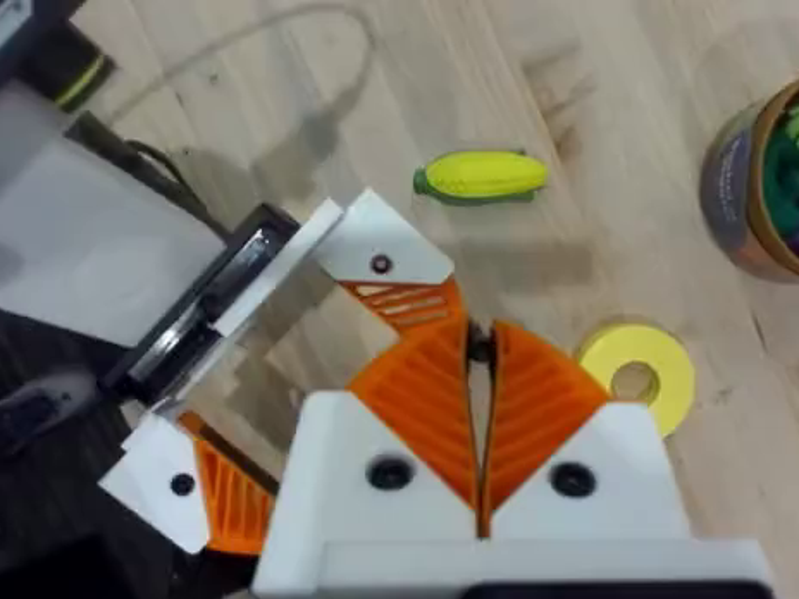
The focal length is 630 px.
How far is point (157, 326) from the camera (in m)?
0.248
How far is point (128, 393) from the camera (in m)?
0.256
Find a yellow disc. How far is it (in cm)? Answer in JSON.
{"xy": [629, 343], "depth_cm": 45.1}
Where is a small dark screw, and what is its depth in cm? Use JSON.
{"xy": [181, 482], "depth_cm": 27.4}
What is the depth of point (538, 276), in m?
0.457
